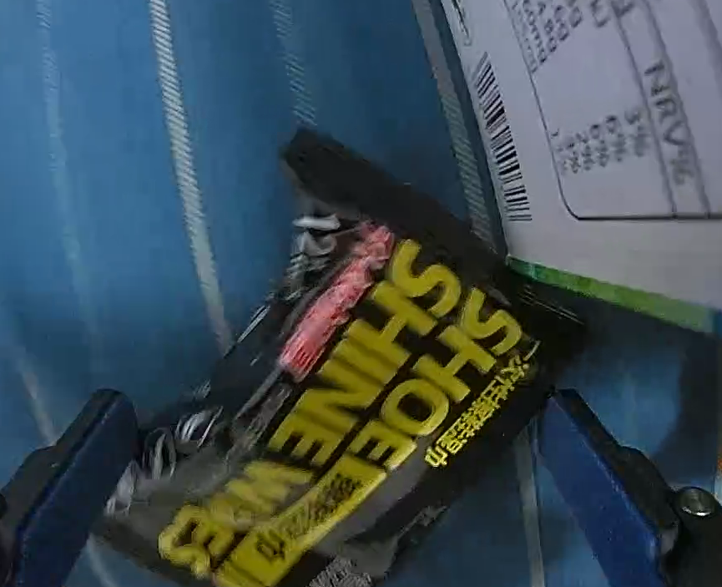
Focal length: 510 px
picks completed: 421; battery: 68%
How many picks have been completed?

421 picks

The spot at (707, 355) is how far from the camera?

around 5in

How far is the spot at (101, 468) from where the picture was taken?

around 4in

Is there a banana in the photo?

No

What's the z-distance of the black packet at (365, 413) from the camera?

around 4in

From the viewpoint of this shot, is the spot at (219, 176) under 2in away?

no

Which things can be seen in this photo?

A black shoe wipes packet, a white box with a barcode, blue gripper jaws and a striped blue cloth

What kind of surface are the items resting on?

A blue striped cloth

